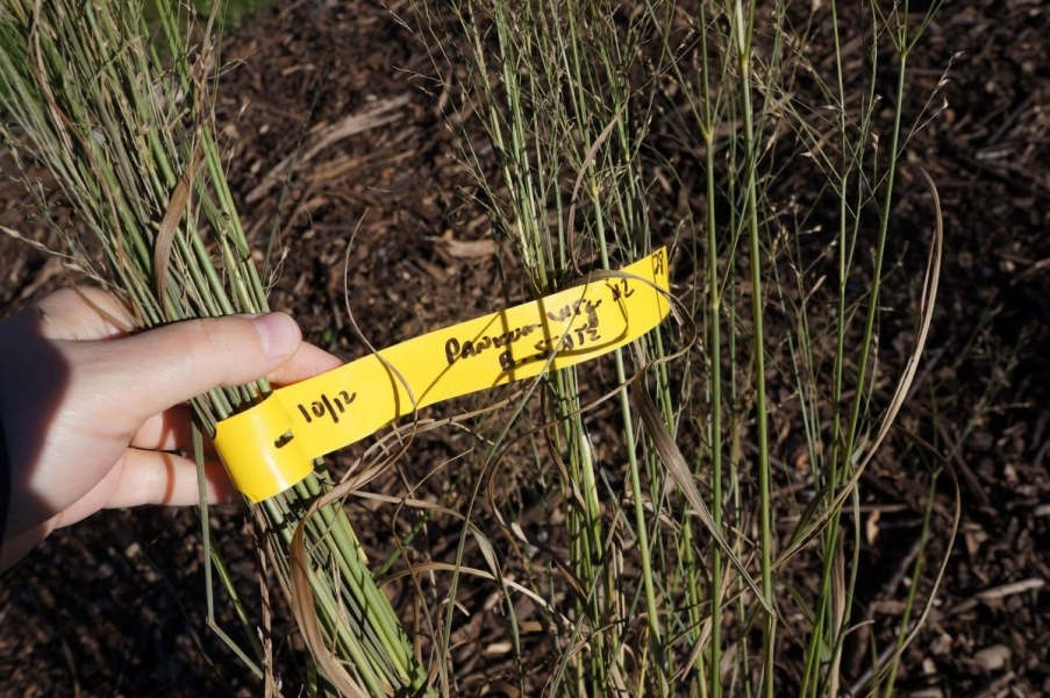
From the lens, the yellow plastic tag at (435, 374) is about 0.49 m away.
The camera sees the dry brown grass blade at (902, 384) at a depth of 0.44 m.
